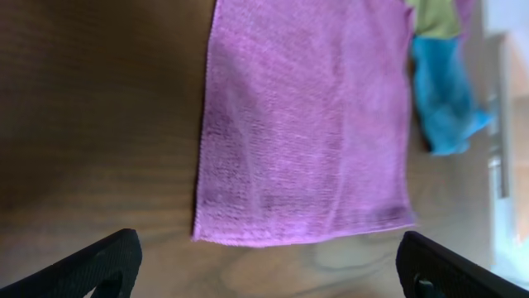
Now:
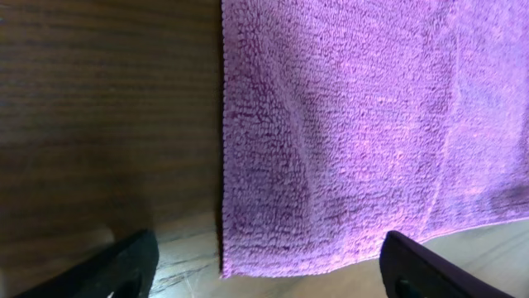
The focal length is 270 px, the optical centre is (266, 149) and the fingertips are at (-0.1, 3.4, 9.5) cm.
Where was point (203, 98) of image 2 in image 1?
[191, 121]
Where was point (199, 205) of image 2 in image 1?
[182, 189]
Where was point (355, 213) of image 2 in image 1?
[281, 207]
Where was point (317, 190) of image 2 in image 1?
[257, 187]
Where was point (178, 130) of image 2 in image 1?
[175, 139]
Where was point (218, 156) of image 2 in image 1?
[196, 157]
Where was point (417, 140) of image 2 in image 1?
[322, 165]
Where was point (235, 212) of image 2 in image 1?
[205, 193]
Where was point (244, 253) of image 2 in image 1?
[209, 219]
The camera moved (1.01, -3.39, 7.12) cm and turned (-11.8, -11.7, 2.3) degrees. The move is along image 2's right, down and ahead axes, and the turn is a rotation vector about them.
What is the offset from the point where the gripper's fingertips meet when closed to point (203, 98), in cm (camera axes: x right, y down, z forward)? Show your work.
In image 1: (191, 121)
Lens distortion: small
Corrected for the turn = (191, 121) rotated by (11.8, 11.7, -2.3) degrees = (244, 67)
Parallax in x = 244 − 203 = 41 px
Pixels from centre = 244 − 266 = -22 px
Depth = (focal length × move right − pixels from centre × move ahead) ÷ parallax = (270 × 1.01 − (-22) × 7.12) ÷ 41 = (272.7 − (-156.64)) ÷ 41 = 429.34 ÷ 41 = 10.5 cm
Right of the camera = (x − centre x) × depth ÷ focal length = (203 − 266) × 10.5 ÷ 270 = -2.5 cm
Down from the camera = (y − centre y) × depth ÷ focal length = (98 − 149) × 10.5 ÷ 270 = -2.0 cm
Offset = (right, down, depth) − fingertips = (-2.5, -2.0, 10.5) − (-0.1, 3.4, 9.5) = (-2.4, -5.4, 1.0) cm
Would closing now pinch that exact spot? no
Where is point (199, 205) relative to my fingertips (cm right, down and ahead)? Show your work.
In image 1: (182, 189)
Lens distortion: small
Corrected for the turn = (182, 189) rotated by (11.8, 11.7, -2.3) degrees = (241, 135)
Parallax in y = 135 − 205 = -70 px
Pixels from centre = 135 − 149 = -14 px
Depth = (focal length × move down − pixels from centre × move ahead) ÷ parallax = (270 × (-3.39) − (-14) × 7.12) ÷ (-70) = (-915.3 − (-99.68)) ÷ (-70) = -815.62 ÷ (-70) = 11.7 cm
Right of the camera = (x − centre x) × depth ÷ focal length = (199 − 266) × 11.7 ÷ 270 = -2.9 cm
Down from the camera = (y − centre y) × depth ÷ focal length = (205 − 149) × 11.7 ÷ 270 = 2.4 cm
Offset = (right, down, depth) − fingertips = (-2.9, 2.4, 11.7) − (-0.1, 3.4, 9.5) = (-2.8, -1.0, 2.2) cm
Would closing now pinch that exact spot? no
